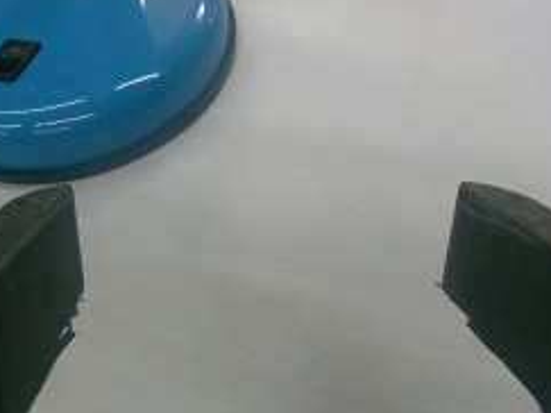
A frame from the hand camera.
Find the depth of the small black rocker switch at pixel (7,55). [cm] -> 17.4 centimeters.
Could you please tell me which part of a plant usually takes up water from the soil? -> The roots usually take up water from the soil.
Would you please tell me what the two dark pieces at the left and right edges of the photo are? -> They are the fingers of the gripper.
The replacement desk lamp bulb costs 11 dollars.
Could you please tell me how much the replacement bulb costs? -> The replacement bulb costs 11 dollars.
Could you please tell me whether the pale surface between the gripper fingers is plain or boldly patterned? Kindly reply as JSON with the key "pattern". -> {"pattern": "plain"}
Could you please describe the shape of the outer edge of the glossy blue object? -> Curved and rounded
